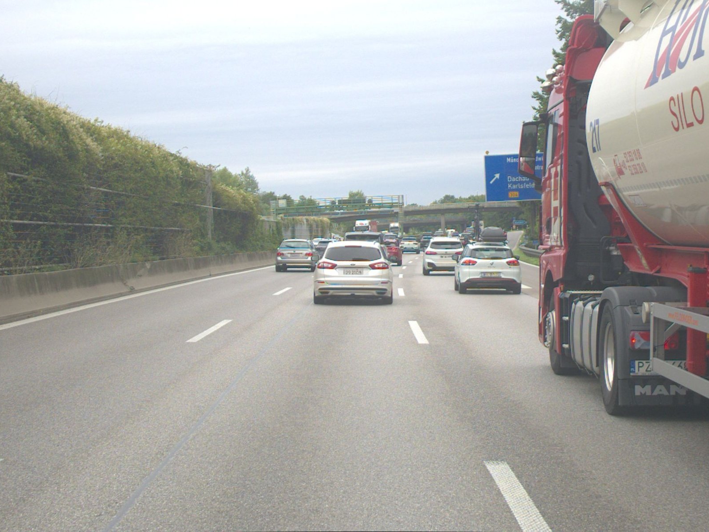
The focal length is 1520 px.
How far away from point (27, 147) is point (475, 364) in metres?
15.8

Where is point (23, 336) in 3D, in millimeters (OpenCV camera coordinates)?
(-4994, 1057, 22909)

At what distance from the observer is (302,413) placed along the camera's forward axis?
43.2 ft

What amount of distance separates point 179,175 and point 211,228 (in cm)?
864

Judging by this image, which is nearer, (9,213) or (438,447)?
(438,447)

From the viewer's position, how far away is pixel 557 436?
11768 mm

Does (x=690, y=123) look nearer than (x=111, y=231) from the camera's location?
Yes

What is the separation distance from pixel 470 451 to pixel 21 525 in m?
3.71

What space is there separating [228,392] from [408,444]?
156 inches

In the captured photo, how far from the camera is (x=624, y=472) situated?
10010mm

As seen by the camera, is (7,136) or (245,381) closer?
(245,381)

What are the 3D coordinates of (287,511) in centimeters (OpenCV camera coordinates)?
(-37, 136, 847)

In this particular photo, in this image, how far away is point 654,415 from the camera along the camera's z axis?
11.6 metres

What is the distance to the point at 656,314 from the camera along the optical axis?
11794mm

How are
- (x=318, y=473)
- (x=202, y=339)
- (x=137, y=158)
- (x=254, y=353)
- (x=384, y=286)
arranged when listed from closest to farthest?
(x=318, y=473) → (x=254, y=353) → (x=202, y=339) → (x=384, y=286) → (x=137, y=158)

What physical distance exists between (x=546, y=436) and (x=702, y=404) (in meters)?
1.21

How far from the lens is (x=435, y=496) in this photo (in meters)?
9.11

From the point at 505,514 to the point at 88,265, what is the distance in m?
29.5

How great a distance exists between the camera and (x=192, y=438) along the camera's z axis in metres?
11.6

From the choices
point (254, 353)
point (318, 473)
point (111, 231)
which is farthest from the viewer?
point (111, 231)

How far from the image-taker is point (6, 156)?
29.5 m

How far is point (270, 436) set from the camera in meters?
11.7

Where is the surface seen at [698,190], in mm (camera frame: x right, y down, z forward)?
(2438, -532, 10763)
